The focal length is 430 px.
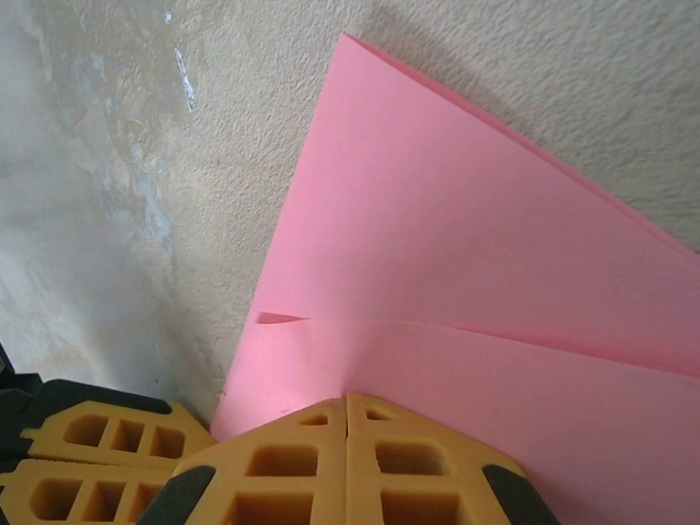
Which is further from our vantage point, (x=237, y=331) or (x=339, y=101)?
(x=237, y=331)

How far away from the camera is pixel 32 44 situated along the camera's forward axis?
5.12 inches

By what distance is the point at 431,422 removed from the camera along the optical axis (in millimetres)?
77

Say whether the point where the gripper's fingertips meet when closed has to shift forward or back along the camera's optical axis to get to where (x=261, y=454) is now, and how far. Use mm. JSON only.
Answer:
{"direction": "back", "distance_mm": 23}

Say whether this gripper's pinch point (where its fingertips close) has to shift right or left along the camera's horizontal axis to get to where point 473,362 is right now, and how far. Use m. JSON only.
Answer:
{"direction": "right", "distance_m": 0.020}

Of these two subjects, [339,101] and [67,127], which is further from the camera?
[67,127]

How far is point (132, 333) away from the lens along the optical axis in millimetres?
161

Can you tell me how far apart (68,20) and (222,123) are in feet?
0.209

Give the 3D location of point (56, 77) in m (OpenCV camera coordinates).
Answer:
(-0.087, -0.055, 0.128)

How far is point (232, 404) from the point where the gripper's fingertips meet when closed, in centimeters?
4.7

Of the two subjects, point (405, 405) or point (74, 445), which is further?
point (74, 445)

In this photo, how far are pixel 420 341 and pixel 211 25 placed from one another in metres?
0.070

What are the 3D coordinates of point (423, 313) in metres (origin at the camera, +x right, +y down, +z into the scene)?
(0.013, 0.009, 0.072)

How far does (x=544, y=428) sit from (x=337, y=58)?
6.5 centimetres

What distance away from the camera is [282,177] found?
0.083 metres

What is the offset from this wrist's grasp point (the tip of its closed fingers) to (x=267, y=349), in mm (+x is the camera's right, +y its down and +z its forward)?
(-20, -12, 12)

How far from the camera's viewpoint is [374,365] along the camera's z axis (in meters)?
0.084

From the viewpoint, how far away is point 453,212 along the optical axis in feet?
0.205

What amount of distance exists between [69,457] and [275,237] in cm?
9.0

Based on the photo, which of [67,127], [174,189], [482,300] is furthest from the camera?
[67,127]

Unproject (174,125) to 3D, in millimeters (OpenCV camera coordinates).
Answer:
(-40, -31, 99)

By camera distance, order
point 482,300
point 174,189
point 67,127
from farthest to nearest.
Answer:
point 67,127 > point 174,189 > point 482,300

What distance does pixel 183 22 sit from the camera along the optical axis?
85 mm

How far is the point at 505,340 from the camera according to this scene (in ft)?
0.215

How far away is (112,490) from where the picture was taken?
0.117m

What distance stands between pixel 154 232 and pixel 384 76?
8.8cm

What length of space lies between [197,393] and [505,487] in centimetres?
11.2
